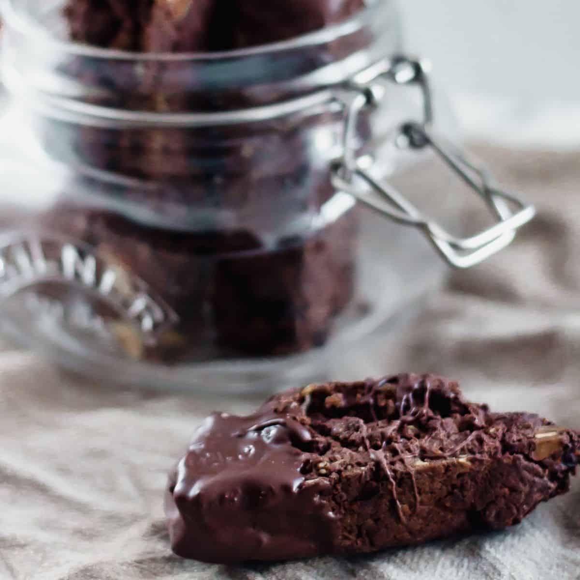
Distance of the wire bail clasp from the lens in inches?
It's 13 in away.
